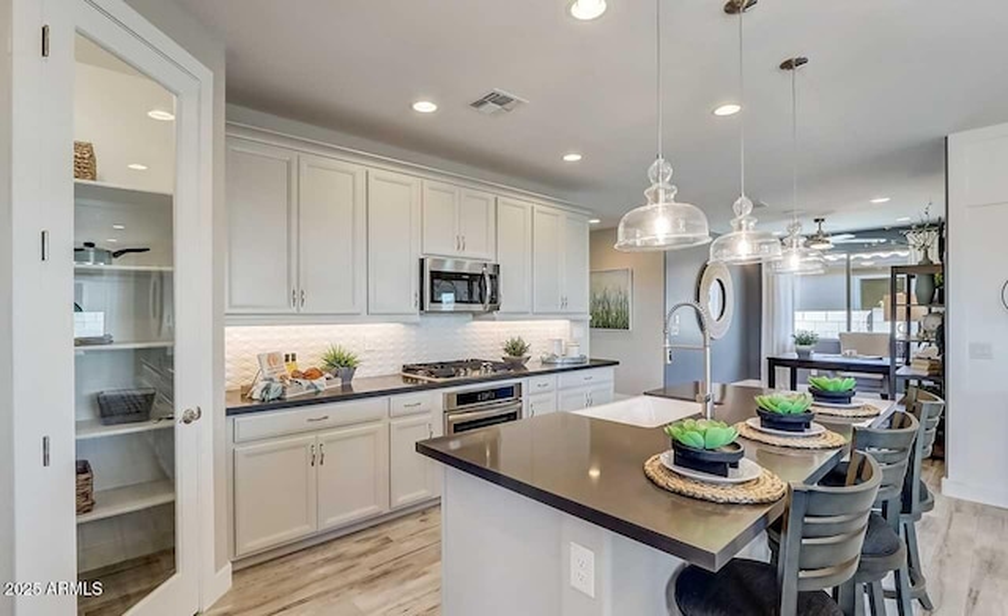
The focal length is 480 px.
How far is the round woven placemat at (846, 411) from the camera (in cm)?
244.0
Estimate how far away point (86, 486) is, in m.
1.74
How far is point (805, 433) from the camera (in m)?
2.02
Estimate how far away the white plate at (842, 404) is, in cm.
256.6
